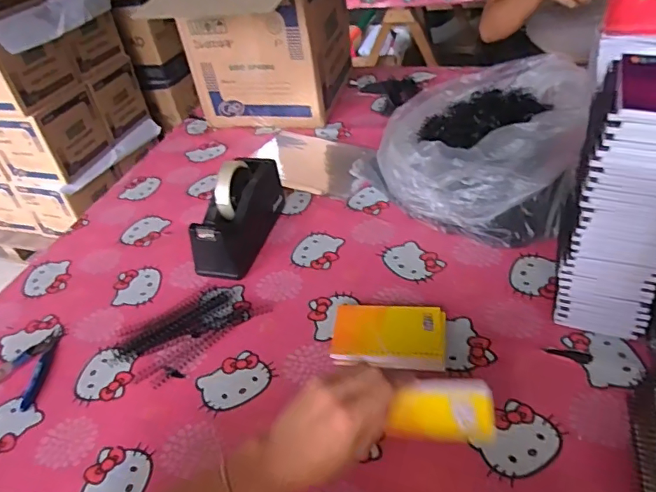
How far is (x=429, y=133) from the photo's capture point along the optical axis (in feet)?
2.613

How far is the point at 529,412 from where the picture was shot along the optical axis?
0.517 m

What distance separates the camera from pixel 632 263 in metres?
0.507

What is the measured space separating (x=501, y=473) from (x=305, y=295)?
339 millimetres

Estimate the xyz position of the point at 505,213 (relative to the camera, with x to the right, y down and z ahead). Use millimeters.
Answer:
(258, -47, 712)

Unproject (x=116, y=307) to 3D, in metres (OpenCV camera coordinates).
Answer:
(-0.311, 0.091, 0.724)

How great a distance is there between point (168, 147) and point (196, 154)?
11.5cm

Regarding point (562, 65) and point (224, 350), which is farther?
point (562, 65)

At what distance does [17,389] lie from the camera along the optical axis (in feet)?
2.038

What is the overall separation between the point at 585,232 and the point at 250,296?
43.3 centimetres

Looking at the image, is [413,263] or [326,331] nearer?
[326,331]

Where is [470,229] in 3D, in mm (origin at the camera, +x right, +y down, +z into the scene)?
(211, -24, 726)

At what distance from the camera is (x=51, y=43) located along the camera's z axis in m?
1.968

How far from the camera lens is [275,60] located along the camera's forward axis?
1024 mm

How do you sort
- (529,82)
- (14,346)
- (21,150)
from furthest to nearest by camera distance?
1. (21,150)
2. (529,82)
3. (14,346)

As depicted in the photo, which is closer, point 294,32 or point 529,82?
point 529,82

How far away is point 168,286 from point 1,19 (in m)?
1.619

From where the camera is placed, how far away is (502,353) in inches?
22.79

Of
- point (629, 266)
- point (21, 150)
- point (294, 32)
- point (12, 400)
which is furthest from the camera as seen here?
point (21, 150)

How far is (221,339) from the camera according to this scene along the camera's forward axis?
25.34 inches

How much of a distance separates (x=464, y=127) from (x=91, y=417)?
646 millimetres

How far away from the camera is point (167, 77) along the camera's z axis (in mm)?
2569

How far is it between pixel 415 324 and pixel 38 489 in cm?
45.0
